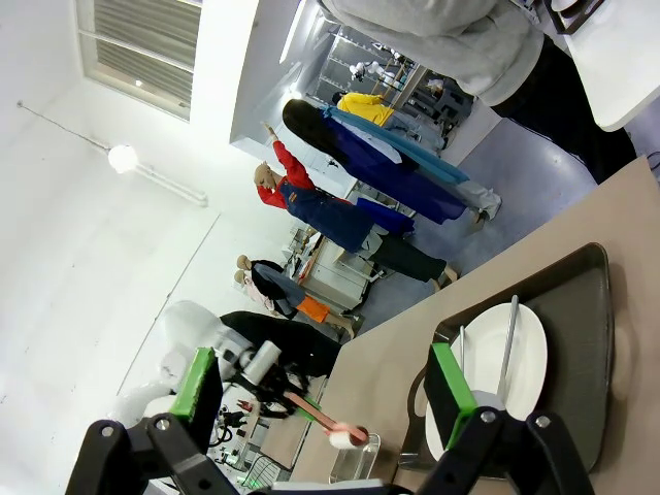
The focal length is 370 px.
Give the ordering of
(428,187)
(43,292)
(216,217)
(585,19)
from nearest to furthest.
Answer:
(585,19), (428,187), (43,292), (216,217)

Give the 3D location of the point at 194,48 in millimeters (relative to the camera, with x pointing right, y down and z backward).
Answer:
(-1515, -2264, -3515)

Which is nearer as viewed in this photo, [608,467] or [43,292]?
[608,467]

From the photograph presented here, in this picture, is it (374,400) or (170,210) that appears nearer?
(374,400)

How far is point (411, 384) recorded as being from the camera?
2.296 ft

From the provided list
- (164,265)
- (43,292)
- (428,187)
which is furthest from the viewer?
(164,265)

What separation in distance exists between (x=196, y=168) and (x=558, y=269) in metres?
5.11

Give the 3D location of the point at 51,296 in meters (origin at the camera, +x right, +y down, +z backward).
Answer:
(-3.522, 0.530, -3.753)

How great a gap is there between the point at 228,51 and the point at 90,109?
264.5cm

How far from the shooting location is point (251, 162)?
455.7cm

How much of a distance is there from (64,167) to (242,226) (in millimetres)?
2896

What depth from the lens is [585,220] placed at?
1.496 ft

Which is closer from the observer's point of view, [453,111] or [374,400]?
[374,400]

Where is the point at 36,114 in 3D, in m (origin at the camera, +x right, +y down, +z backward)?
(-3.676, -1.734, -3.387)

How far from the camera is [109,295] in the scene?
4.21m

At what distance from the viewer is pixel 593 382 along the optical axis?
317mm

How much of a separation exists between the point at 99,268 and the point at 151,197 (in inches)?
51.70

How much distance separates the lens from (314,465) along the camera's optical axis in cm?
97.4

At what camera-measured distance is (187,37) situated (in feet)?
11.10

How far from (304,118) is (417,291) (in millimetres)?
1993

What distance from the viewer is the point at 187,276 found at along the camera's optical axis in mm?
4884

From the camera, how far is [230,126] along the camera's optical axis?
13.546 ft

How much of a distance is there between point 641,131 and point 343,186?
3487 millimetres
